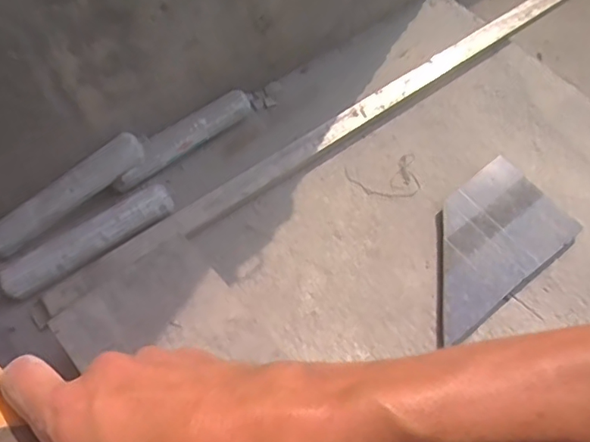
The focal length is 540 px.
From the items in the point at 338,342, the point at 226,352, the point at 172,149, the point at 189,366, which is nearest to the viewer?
the point at 189,366

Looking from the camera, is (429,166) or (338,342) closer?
(338,342)

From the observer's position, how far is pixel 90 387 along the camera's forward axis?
9.60 inches

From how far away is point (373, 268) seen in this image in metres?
0.826

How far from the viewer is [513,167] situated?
900 millimetres

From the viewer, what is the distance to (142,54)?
2.493 ft

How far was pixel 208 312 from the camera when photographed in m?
0.670

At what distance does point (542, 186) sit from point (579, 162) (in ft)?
0.296

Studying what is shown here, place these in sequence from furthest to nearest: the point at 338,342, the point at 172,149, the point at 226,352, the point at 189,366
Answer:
the point at 172,149
the point at 338,342
the point at 226,352
the point at 189,366

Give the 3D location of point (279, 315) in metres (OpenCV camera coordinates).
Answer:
(-0.023, 0.138, 0.789)

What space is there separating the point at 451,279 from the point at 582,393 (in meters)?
0.583

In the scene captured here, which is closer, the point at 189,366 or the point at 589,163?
the point at 189,366

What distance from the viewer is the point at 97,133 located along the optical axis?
2.663 ft

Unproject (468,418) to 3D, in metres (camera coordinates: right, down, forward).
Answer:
(0.070, 0.080, 0.221)

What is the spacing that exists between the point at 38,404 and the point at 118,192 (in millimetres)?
655

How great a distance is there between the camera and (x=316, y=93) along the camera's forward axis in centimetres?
102.1

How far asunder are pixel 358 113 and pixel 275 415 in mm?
784

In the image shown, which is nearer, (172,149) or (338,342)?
(338,342)

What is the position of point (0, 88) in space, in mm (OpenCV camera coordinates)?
(-356, -159, 656)

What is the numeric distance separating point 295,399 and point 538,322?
0.675 m

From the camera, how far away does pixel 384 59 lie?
107.0 centimetres

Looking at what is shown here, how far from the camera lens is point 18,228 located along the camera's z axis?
801 mm

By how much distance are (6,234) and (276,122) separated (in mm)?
473
